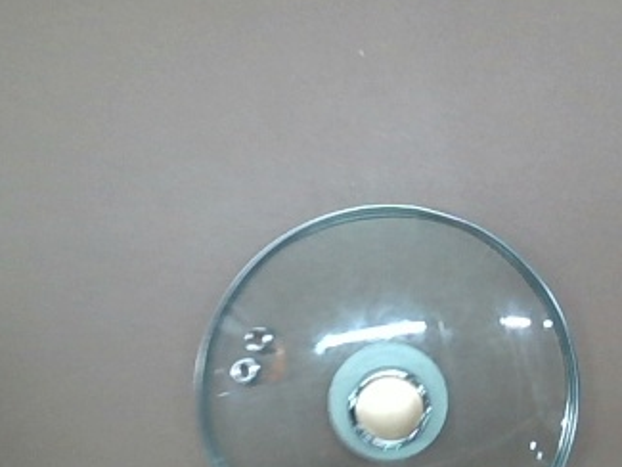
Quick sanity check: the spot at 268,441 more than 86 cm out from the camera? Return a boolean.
false
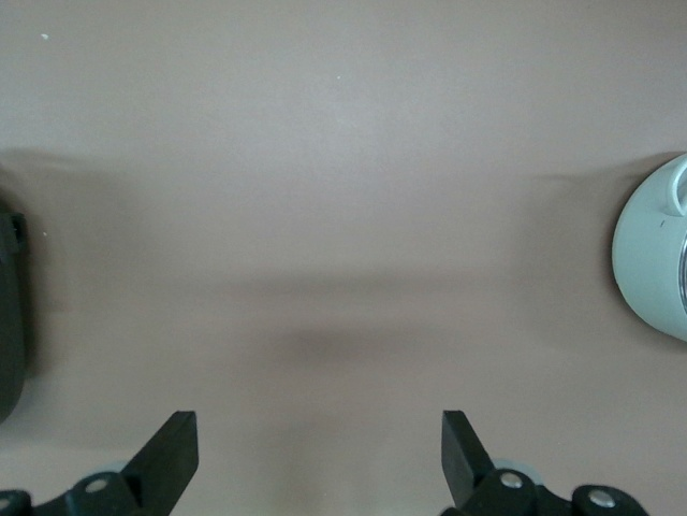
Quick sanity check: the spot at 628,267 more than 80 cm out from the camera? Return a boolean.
false
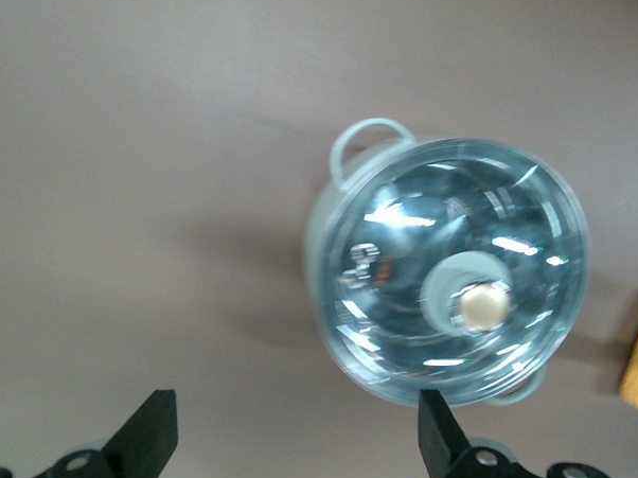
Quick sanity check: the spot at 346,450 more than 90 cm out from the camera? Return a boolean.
false
